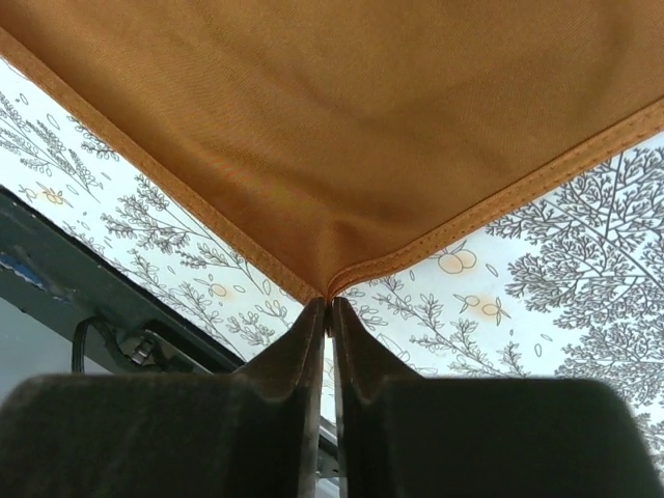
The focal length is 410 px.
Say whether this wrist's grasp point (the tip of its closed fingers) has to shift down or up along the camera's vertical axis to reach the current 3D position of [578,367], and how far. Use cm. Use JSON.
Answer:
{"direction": "down", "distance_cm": 3.3}

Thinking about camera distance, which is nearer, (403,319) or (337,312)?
(337,312)

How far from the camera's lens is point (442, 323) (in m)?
0.190

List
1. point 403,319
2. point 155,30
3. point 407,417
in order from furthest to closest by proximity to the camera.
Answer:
point 403,319, point 155,30, point 407,417

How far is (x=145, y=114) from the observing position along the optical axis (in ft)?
0.511

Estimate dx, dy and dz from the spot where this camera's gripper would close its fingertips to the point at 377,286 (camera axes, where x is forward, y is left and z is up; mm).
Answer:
(36, -22, 4)

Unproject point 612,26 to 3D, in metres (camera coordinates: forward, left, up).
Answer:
(0.099, -0.069, 0.056)

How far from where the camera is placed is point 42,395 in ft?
0.110

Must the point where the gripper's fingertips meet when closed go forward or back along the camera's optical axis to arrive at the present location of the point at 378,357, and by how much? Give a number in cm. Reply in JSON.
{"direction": "back", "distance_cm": 5.9}

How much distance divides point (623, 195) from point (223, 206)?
0.147 meters

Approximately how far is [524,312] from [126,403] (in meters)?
0.170

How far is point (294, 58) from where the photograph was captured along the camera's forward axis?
0.125 metres

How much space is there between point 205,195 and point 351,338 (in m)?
0.103

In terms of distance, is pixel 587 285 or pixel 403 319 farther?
pixel 403 319

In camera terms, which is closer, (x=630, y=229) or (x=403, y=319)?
(x=630, y=229)

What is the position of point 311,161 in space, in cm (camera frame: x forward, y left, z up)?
(14.9, 0.8, 3.4)

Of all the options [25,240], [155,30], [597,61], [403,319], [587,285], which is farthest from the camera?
[25,240]

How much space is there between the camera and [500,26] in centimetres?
10.5

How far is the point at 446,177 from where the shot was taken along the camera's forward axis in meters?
0.138

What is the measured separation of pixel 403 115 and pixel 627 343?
0.442ft

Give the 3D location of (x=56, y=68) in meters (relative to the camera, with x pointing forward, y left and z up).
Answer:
(0.153, 0.104, 0.070)

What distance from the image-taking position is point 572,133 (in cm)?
11.8

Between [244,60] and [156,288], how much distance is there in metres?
0.154

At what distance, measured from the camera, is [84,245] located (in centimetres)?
22.9

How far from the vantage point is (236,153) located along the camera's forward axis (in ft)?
0.512

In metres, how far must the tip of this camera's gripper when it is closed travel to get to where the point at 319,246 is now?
0.033

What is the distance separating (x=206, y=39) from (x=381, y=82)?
2.27 inches
